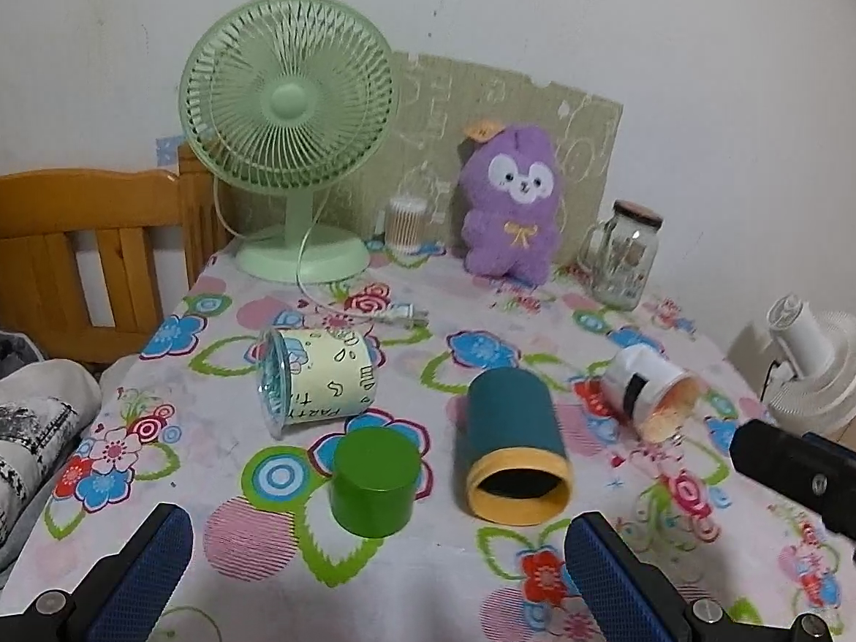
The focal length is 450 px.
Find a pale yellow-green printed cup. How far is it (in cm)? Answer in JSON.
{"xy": [316, 382], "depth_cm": 29.1}
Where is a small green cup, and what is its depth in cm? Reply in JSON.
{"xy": [375, 484], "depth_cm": 23.5}
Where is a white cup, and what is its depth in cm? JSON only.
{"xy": [653, 389], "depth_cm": 31.2}
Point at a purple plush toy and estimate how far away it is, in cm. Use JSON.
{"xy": [510, 199], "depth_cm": 52.8}
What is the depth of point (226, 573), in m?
0.227
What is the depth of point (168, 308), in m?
0.712
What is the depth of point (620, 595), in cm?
7.7
